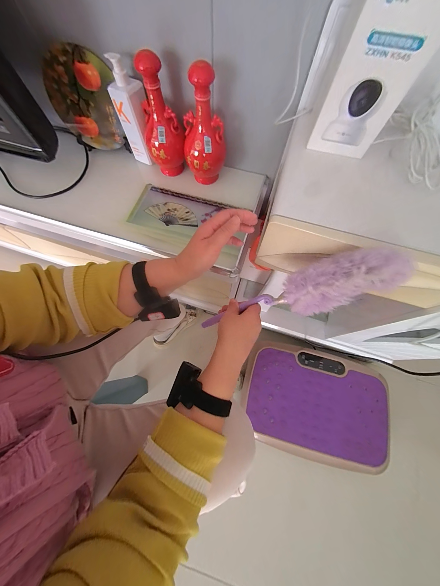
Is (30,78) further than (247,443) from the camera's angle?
Yes

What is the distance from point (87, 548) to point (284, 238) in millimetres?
424

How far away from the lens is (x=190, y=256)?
30.3 centimetres

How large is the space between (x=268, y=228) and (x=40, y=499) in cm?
40.5

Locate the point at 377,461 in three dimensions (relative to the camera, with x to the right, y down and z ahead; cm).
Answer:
(49.6, 53.1, 63.9)

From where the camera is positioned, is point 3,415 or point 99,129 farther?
point 99,129

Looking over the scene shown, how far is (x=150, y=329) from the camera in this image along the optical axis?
0.459 meters

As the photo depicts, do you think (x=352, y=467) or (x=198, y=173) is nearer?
(x=198, y=173)

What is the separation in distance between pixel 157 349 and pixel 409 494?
44.66 inches

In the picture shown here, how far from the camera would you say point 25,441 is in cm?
17.2

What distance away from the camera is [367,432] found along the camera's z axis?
65.8 centimetres

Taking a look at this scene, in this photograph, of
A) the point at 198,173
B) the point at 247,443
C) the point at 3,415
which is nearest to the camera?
the point at 3,415

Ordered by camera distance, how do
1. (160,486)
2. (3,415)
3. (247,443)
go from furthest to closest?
(247,443) → (160,486) → (3,415)

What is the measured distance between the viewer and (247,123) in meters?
0.477

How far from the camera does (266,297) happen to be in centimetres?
35.8

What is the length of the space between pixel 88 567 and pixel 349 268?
0.418 metres

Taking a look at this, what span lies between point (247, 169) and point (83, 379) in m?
0.664

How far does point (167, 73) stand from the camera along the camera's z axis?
437mm

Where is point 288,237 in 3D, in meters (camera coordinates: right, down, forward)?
(0.110, -0.089, 0.327)

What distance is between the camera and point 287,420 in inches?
26.42

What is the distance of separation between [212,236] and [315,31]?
0.365 metres

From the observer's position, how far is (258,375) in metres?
0.714

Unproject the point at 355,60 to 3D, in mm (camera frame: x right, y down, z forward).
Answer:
(169, -291, 253)
